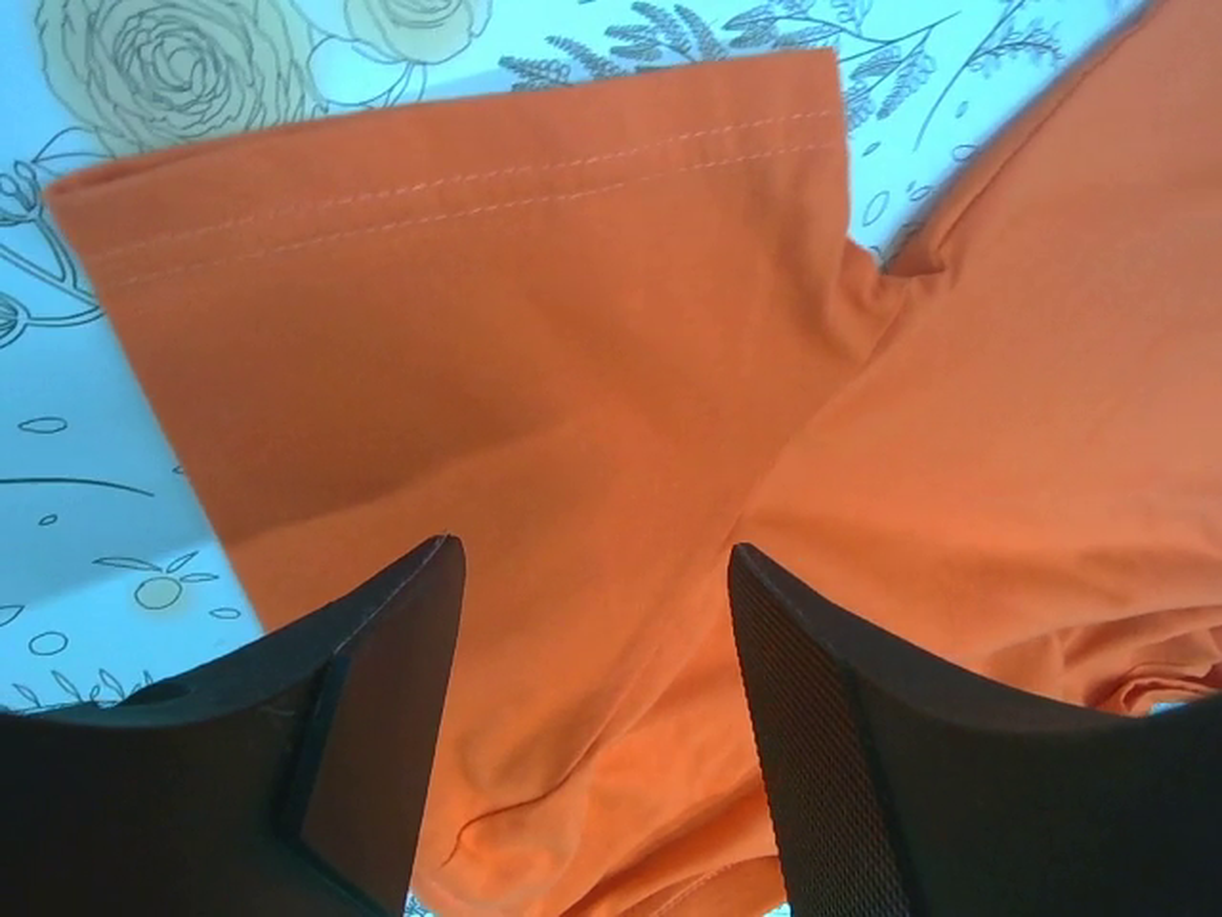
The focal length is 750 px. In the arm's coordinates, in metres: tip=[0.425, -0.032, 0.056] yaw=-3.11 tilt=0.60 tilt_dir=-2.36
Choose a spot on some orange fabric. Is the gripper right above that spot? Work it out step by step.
Orange fabric: pixel (575, 329)
Where the gripper would land: (519, 474)
Error right in the image: about 0.014 m
Error up in the image: about 0.035 m
Image right, in the arm's axes = (cos(yaw), sin(yaw)) = (cos(-3.11), sin(-3.11)) = (-1.000, -0.032)
Image up, in the arm's axes = (-sin(yaw), cos(yaw)) = (0.032, -1.000)
Move = error right * image right + error up * image up = 0.014 * (-1.000, -0.032) + 0.035 * (0.032, -1.000) = (-0.013, -0.035) m
Goal = tip + move = (0.425, -0.032) + (-0.013, -0.035) = (0.412, -0.067) m
Distance to move = sqrt((-0.013)^2 + (-0.035)^2) = 0.037 m
Lined up (within 0.02 m)? 0.037 >= 0.02, so no
